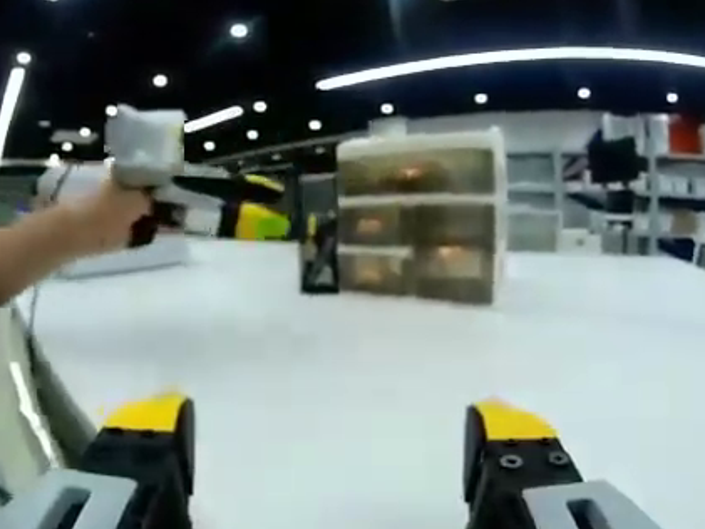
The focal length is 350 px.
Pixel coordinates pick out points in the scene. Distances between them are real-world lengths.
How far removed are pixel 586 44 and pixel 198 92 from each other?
5.03m

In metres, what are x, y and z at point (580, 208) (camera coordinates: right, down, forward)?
(3.181, -0.721, 4.165)

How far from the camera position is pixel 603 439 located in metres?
0.15

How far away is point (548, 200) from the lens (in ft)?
14.52

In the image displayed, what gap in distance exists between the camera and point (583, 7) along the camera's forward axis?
2.06 metres

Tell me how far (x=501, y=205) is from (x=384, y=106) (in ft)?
17.65

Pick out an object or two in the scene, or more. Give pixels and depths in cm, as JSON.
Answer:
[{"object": "small dark holder", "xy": [320, 253], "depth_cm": 56.3}, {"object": "white desk", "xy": [615, 362], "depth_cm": 23.9}]

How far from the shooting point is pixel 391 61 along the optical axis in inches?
145.81

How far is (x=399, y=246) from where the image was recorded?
483mm

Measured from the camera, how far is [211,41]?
3063mm

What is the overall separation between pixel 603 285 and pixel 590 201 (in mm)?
4642

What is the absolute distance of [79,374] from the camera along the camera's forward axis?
0.727ft

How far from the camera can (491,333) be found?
0.35 metres

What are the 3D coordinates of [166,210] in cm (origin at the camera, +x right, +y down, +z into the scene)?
(-17.2, -4.9, 29.4)

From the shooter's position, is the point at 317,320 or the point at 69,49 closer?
the point at 317,320

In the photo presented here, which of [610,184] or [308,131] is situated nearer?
[610,184]

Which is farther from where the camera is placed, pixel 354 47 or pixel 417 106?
pixel 417 106

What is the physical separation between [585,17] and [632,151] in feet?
4.76
